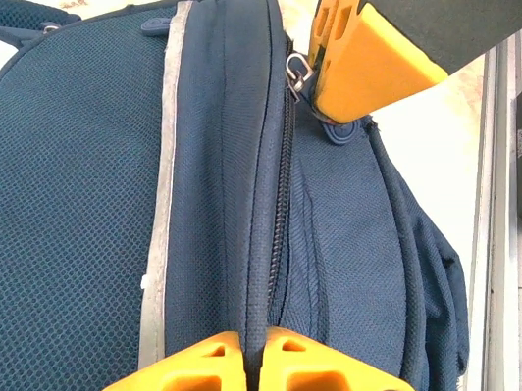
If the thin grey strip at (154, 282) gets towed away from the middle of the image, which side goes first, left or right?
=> left
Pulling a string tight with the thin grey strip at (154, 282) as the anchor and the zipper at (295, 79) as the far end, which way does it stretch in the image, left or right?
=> right
